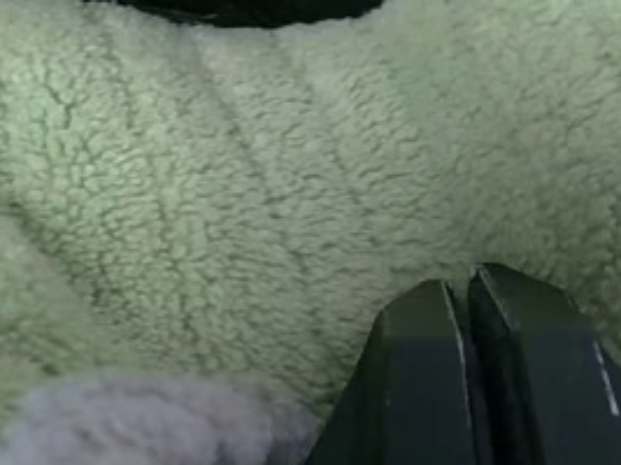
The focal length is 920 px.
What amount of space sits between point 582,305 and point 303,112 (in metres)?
0.04

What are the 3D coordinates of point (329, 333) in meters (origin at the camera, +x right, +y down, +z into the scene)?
(0.002, 0.010, 0.090)

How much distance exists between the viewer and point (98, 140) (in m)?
0.10

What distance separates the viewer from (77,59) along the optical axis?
0.10 m

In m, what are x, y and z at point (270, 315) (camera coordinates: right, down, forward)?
(-0.004, 0.008, 0.090)

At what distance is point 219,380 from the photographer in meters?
0.08

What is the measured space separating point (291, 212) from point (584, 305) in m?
0.03

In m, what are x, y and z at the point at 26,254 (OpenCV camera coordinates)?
(-0.025, 0.002, 0.082)

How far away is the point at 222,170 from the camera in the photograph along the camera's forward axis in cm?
9.9

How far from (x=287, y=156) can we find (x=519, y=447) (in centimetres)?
4.8

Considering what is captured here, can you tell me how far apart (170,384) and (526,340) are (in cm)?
2.8

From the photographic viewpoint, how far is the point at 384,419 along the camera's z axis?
6.5 cm

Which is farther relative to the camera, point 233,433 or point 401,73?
point 401,73

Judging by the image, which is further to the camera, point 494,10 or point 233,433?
point 494,10

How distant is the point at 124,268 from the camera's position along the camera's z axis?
89 mm

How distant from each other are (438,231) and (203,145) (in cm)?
2.7

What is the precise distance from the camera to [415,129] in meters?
0.10

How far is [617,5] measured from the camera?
10.6cm

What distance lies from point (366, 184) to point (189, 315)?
0.082 feet

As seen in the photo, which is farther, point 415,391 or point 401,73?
point 401,73

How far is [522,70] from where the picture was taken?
0.10 metres
